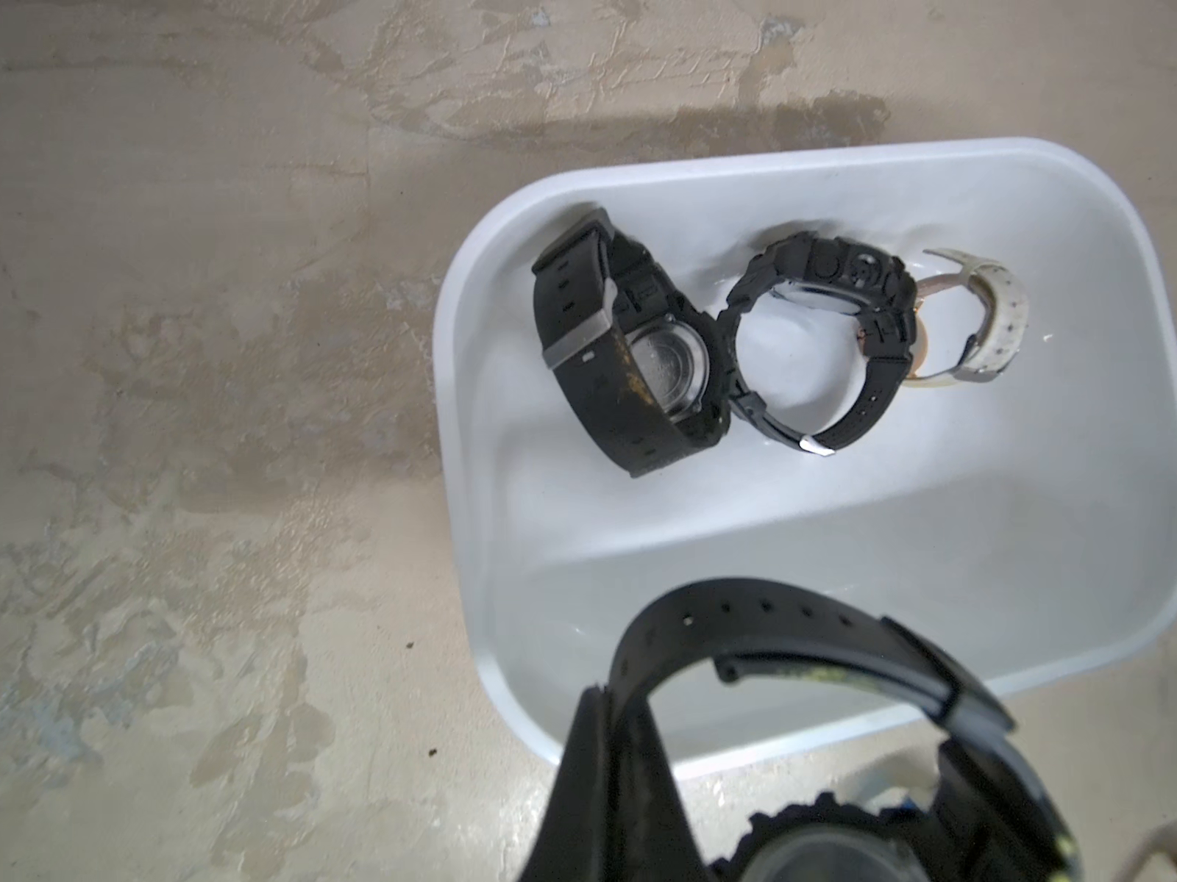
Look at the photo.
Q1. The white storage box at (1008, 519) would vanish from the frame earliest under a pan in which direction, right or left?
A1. left

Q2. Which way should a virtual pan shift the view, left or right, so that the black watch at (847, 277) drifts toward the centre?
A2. right

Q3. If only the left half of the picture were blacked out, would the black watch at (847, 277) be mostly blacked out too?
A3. no

